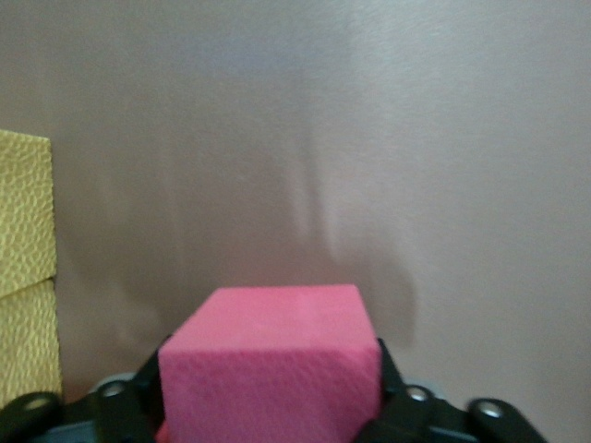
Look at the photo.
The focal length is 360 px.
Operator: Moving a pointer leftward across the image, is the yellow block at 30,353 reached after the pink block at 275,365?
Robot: Yes
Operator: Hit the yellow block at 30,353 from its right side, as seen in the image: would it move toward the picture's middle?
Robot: No
